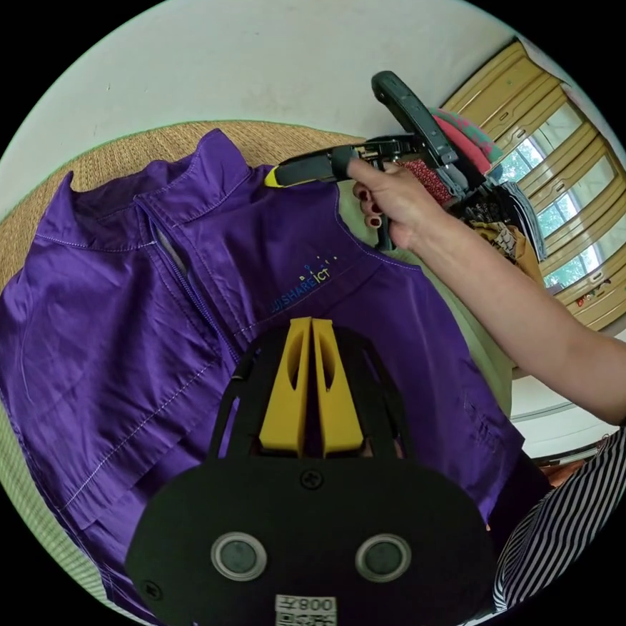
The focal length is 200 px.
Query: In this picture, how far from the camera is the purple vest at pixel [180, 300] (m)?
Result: 0.163 m
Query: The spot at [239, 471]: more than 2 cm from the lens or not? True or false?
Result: True
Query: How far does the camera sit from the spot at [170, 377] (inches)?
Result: 5.4 in
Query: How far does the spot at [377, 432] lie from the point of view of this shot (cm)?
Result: 6.2 cm
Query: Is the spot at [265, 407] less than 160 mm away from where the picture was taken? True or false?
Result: True
